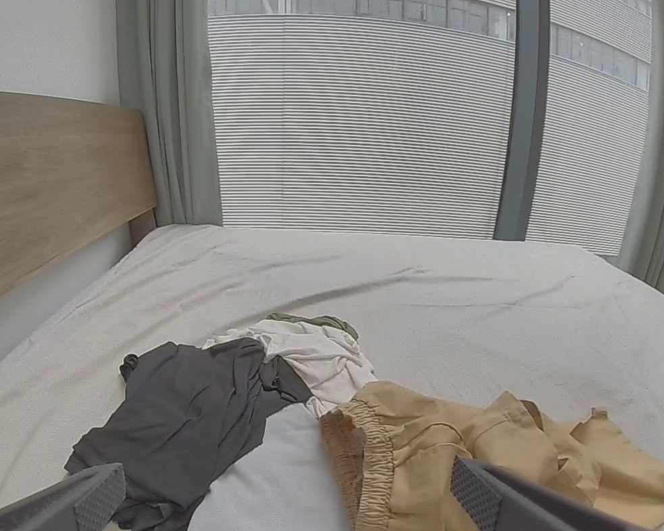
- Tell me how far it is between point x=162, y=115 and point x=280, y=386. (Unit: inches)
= 46.0
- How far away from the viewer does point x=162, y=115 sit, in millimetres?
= 1180
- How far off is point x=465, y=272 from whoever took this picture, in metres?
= 1.060
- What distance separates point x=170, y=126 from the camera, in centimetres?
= 119.8
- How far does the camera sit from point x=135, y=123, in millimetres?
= 1126
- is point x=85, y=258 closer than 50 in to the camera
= Yes.
